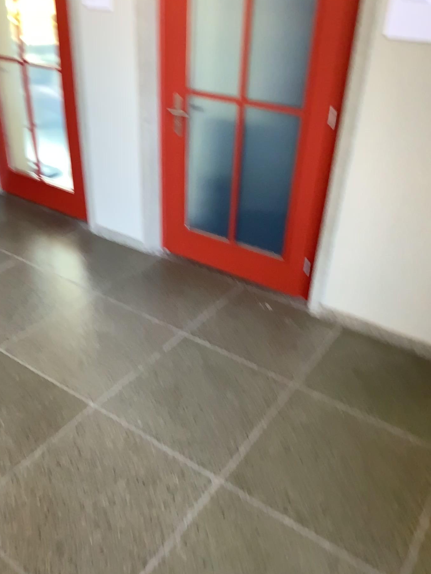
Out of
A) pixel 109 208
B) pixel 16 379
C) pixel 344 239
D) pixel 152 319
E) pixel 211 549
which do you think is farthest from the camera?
pixel 109 208

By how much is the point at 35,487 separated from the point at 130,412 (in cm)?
51

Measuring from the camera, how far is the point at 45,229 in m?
3.82

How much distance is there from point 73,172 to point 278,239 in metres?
1.62

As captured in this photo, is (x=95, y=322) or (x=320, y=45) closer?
(x=320, y=45)

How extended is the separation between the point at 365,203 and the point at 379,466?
1.27 m

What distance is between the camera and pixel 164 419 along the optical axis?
2259mm

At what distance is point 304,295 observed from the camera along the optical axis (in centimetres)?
309

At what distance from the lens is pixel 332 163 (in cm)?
260

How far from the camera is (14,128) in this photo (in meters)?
4.12

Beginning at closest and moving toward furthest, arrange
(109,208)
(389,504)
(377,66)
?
1. (389,504)
2. (377,66)
3. (109,208)

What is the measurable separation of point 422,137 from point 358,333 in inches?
44.2

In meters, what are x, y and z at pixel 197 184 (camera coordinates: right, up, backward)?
(-0.13, 0.73, -3.60)

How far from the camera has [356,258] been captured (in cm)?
274

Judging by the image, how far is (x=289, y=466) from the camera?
2.08 metres

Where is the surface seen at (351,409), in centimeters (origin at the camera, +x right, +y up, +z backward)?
(64, -57, -236)

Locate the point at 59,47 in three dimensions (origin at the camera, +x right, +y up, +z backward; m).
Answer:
(-0.99, 1.53, -3.20)

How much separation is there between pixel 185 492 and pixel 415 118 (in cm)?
189

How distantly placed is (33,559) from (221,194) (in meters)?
2.52

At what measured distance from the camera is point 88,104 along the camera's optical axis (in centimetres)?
334

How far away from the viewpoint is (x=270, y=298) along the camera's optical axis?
315 cm

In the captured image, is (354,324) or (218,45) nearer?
(354,324)

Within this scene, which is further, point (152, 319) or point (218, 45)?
point (218, 45)
